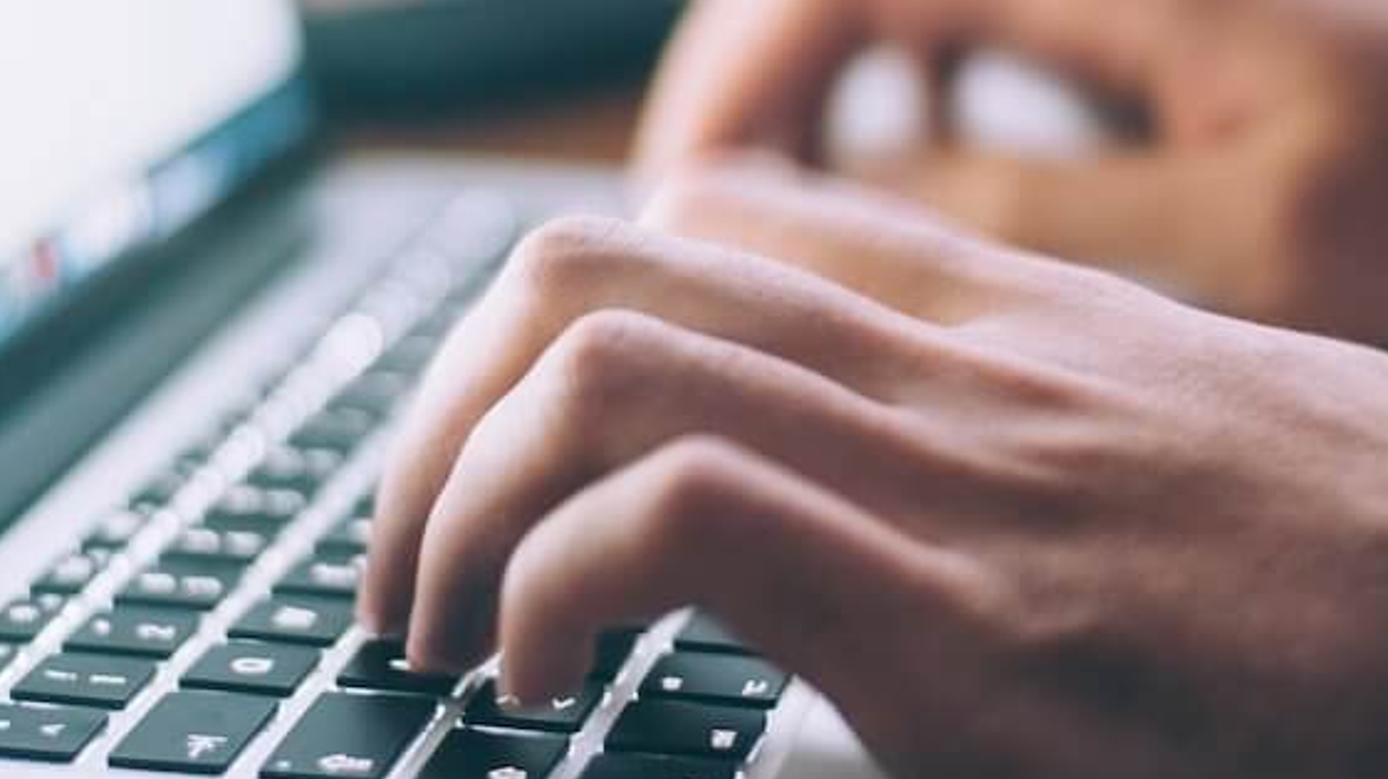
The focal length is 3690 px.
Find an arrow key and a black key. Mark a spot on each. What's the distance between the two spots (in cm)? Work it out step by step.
Arrow key: at (194, 733), depth ≈ 42.8 cm
Black key: at (350, 740), depth ≈ 42.5 cm
Difference in the image plane ≈ 1.8 cm
Depth difference = 42.8 - 42.5 = 0.3 cm
Distance = √(difference in the image plane² + depth difference²) = √(1.8² + 0.3²) = 1.8 cm
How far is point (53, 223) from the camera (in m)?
0.537
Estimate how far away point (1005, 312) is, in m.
0.459
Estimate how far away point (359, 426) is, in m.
0.525
